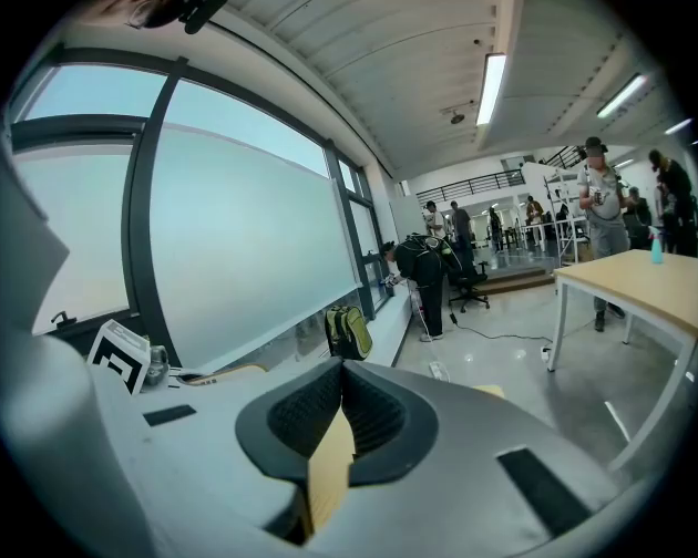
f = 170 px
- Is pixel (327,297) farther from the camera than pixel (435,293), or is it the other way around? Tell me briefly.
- The farther one is pixel (435,293).
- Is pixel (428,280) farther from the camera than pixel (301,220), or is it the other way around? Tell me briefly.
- The farther one is pixel (428,280).
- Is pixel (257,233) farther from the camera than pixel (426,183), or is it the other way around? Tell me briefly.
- The farther one is pixel (426,183).
